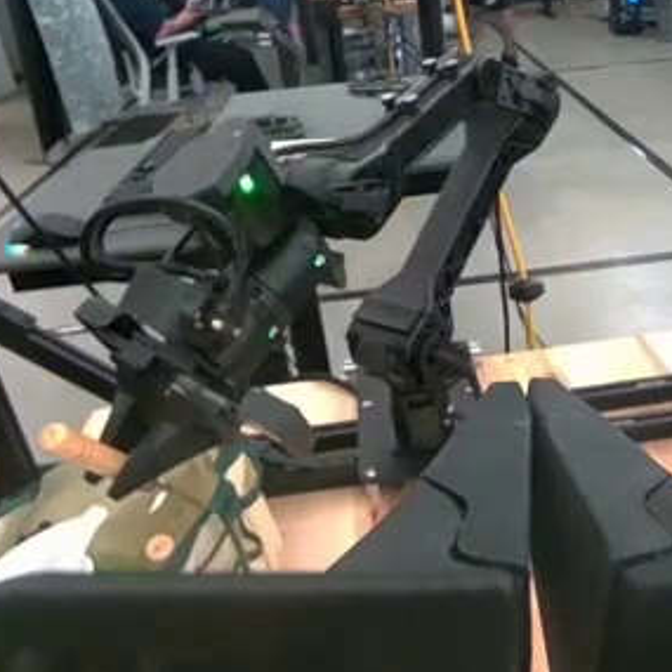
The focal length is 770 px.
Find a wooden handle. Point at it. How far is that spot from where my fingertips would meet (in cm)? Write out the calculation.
Where the fingertips would meet: at (525, 412), depth ≈ 10.9 cm
Wooden handle: at (67, 444), depth ≈ 45.2 cm
Ahead = object depth - fingertip depth = 45.2 - 10.9 = 34.3 cm
Right of the fingertips ≈ -23.9 cm
Down from the fingertips ≈ 7.8 cm
Straight-line distance = √(ahead² + right² + down²) = √(34.3² + (-23.9)² + 7.8²) = 42.5 cm
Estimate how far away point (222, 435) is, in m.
0.483
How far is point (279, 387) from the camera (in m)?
0.845
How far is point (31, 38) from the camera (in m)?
4.825
